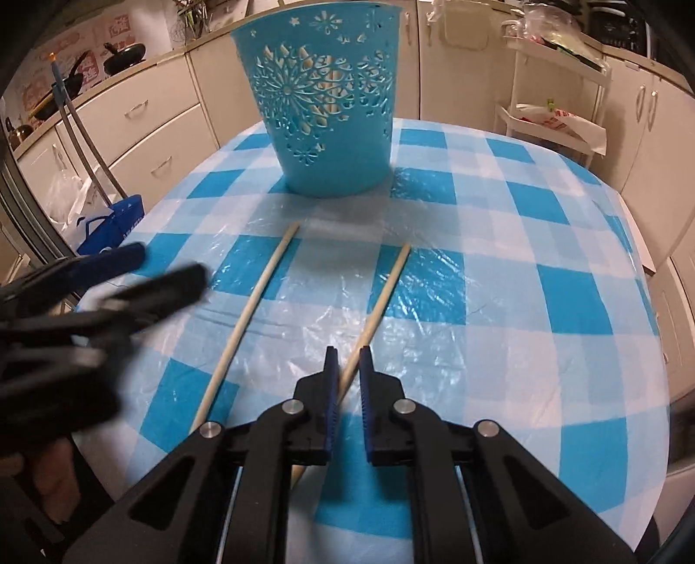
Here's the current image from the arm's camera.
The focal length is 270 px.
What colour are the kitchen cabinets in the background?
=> The kitchen cabinets are white or cream.
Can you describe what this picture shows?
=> A black gripper reaches towards two thin sticks lying on a covered table, with a container decorated with cut-out flowers behind them and kitchen cabinets in the background.
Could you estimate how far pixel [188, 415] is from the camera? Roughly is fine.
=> 0.12 m.
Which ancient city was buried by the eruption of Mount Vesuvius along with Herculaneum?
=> Pompeii
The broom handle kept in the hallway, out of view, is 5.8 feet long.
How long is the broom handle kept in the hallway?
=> The broom handle is 5.8 feet long.
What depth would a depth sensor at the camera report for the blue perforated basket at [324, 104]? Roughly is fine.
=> 0.15 m.
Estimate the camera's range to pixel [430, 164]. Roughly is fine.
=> 0.24 m.
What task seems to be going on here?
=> Picking up sticks with a gripper
